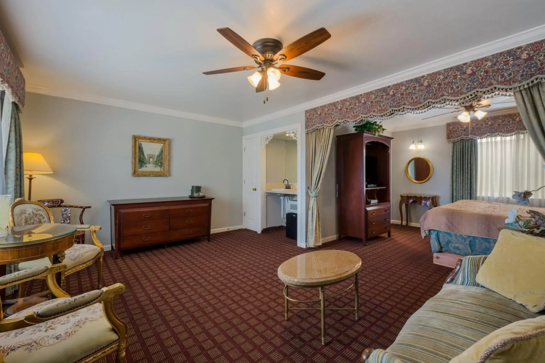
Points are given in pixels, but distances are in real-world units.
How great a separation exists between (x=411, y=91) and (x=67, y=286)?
4489mm

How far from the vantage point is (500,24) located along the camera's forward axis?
2.14 meters

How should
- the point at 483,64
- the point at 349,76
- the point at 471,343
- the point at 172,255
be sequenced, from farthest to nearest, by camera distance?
the point at 172,255 → the point at 349,76 → the point at 483,64 → the point at 471,343

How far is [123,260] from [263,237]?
250cm

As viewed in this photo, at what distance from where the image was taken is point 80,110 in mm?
3695

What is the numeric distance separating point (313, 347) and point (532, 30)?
316 cm

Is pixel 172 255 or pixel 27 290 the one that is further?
pixel 172 255

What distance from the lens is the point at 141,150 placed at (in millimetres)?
4305

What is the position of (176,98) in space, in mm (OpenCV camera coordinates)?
(-1572, -1353, 3912)

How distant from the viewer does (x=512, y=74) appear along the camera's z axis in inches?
92.5

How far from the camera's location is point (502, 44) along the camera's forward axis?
7.81 feet

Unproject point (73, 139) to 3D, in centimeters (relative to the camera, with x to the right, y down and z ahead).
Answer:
(-310, -65, 365)

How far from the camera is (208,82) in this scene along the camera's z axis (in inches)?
126

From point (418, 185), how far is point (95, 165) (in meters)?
6.98

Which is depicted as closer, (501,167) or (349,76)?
(349,76)

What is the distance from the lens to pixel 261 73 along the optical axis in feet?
7.57

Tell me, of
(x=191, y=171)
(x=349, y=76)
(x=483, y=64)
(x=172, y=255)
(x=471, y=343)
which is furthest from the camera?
(x=191, y=171)

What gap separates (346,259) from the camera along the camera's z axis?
2.30 metres

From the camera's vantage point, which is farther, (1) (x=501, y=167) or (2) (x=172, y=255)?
(1) (x=501, y=167)

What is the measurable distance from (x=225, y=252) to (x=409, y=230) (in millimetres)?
4370

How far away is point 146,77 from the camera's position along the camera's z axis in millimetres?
3056

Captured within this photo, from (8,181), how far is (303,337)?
3380 millimetres

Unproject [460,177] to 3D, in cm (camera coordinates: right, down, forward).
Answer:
(403, -11, 563)
